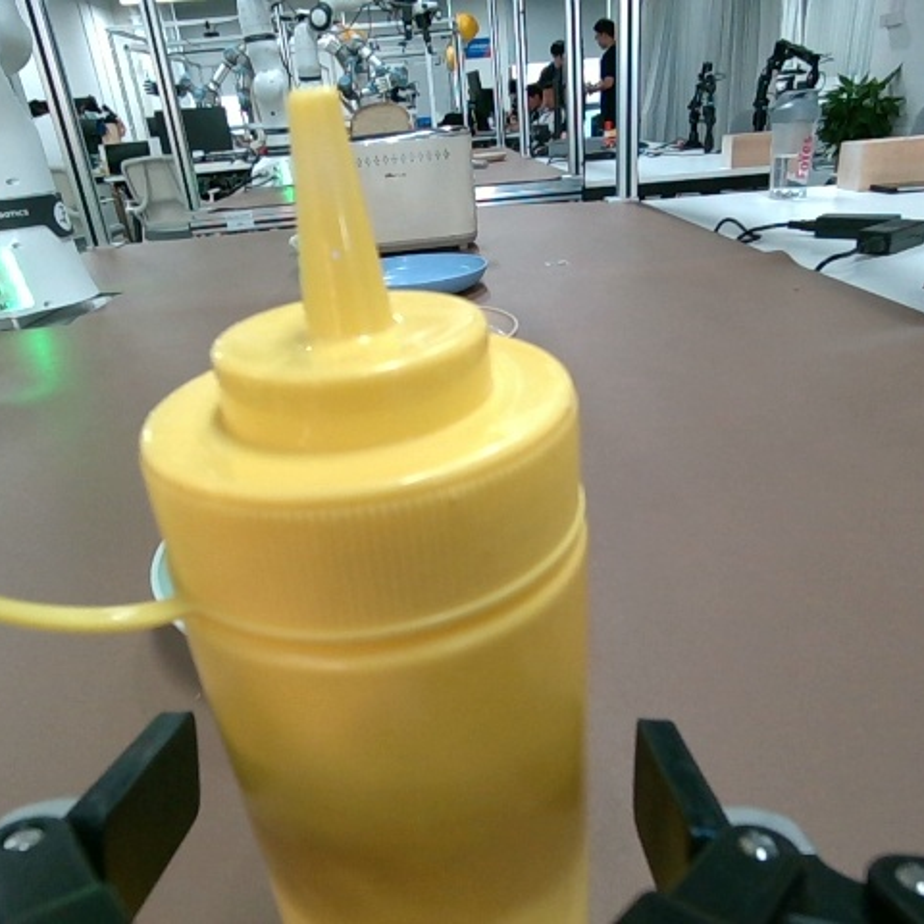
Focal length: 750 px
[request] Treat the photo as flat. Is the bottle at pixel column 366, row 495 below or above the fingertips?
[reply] above
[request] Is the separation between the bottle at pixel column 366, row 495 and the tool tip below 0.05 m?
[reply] no
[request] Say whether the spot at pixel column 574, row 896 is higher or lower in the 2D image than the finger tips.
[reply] lower
